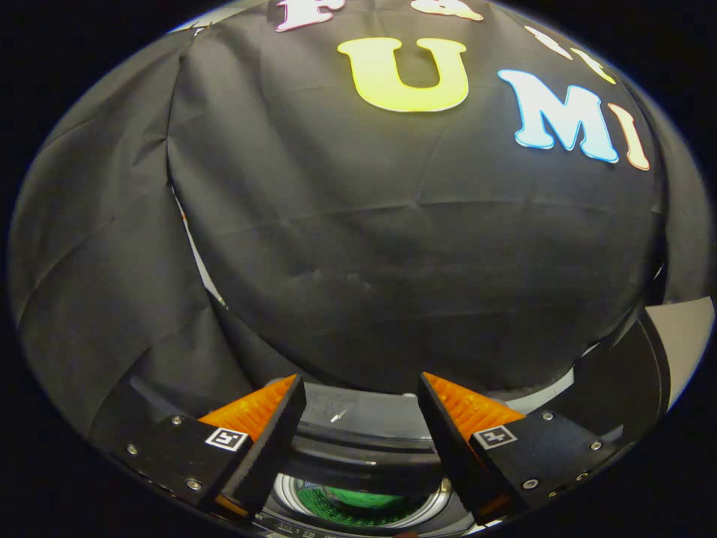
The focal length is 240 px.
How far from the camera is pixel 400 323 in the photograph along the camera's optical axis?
62.2 centimetres

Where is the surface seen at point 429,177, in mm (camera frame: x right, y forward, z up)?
(148, 473, 225)

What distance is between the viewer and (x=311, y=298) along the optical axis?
1.938 feet

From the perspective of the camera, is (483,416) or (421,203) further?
(421,203)

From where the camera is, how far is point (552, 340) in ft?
1.830

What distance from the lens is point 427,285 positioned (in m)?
0.582

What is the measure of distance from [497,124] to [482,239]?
12.85 inches

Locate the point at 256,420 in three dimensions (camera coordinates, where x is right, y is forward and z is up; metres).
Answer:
(-0.050, 0.088, -0.082)

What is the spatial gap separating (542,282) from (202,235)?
872 mm

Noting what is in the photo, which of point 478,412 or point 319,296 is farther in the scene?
point 319,296

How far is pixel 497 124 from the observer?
39.1 cm

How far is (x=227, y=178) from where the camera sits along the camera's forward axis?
0.433 metres

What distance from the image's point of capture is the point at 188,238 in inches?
18.75

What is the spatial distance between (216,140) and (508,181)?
0.653 metres

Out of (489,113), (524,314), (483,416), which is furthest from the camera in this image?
(524,314)

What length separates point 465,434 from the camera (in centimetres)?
7.5

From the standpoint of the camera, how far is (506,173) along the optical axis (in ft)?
1.457

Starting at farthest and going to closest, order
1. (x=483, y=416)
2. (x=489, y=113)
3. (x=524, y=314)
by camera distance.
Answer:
(x=524, y=314)
(x=489, y=113)
(x=483, y=416)

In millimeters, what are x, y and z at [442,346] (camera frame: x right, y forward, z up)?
(237, 631, -249)

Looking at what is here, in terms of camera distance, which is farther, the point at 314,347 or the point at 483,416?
the point at 314,347

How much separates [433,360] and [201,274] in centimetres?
69.7

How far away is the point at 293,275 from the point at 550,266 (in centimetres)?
67.2

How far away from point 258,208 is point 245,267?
0.524 ft
